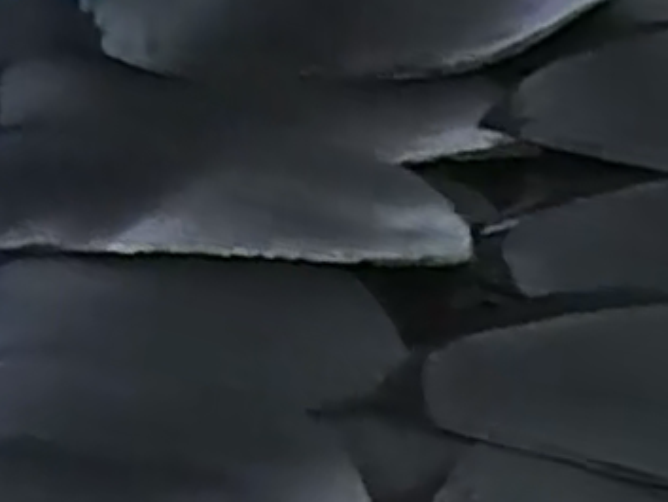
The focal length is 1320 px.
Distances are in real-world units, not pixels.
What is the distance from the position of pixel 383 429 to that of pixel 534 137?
8.5 cm

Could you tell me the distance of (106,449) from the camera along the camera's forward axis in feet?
0.911

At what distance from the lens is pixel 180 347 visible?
0.289 m

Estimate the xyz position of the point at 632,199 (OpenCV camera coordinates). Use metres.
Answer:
(0.068, -0.012, 0.297)

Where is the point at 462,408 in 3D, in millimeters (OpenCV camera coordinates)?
(26, 32, 266)

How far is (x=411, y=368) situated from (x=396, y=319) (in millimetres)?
13

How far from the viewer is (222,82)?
1.117ft

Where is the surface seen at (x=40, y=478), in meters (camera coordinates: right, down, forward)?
(-0.059, 0.046, 0.276)

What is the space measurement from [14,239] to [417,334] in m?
0.099

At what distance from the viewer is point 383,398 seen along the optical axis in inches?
10.65

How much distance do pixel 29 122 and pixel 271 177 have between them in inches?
2.62

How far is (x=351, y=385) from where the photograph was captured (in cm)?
27.5

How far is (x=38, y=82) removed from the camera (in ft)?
1.133

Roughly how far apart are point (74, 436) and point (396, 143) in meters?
0.101

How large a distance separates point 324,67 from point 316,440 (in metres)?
0.108

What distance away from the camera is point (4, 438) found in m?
0.284

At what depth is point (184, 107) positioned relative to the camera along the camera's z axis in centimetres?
33.6

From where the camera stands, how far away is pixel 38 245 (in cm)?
31.2
